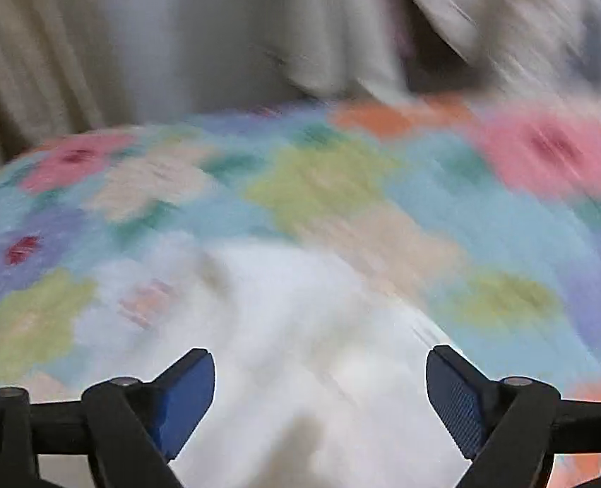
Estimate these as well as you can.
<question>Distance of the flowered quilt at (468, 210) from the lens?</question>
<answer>about 37.4cm</answer>
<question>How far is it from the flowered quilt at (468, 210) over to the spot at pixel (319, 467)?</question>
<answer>about 22.9cm</answer>
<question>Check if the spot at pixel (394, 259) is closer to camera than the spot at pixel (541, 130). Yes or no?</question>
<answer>yes</answer>
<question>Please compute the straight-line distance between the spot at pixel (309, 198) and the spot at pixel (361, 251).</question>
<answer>about 8.7cm</answer>
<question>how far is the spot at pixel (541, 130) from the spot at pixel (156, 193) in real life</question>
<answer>about 36.7cm</answer>
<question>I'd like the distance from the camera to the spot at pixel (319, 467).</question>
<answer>about 22.0cm</answer>
